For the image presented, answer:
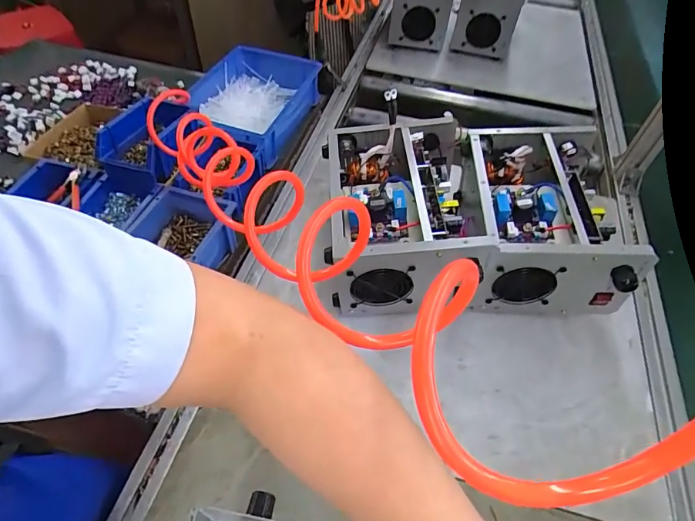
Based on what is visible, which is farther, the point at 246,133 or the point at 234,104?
the point at 234,104

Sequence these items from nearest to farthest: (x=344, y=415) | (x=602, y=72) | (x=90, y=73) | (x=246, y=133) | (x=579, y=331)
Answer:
(x=344, y=415)
(x=579, y=331)
(x=246, y=133)
(x=90, y=73)
(x=602, y=72)

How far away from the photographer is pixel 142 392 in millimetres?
181

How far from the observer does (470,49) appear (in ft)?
3.758

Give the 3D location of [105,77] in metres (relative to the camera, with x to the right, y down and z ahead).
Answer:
(-0.557, -0.420, 1.001)

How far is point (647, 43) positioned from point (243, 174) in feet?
4.452

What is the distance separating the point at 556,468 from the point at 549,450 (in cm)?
2.2

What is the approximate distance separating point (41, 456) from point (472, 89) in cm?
116.4

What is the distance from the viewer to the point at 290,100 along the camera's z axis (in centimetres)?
91.0

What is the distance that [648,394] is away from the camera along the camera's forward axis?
0.612 m

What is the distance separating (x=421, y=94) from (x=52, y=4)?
1.961 metres

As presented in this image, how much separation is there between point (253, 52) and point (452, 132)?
0.514m

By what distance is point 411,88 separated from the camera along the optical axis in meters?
1.119

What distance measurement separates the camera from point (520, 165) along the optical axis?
2.296 ft

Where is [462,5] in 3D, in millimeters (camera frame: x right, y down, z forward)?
(290, -643, 1096)

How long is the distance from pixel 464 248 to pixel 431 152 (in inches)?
9.76

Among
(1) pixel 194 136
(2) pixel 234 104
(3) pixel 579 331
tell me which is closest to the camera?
(1) pixel 194 136

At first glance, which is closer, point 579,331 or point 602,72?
point 579,331

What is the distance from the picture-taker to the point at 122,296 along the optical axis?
0.173m

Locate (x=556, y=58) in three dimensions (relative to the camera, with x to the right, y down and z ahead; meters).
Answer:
(0.543, -0.525, 1.131)

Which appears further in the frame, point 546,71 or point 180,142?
point 546,71

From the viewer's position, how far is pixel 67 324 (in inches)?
6.33

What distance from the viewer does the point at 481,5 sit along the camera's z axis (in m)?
1.064
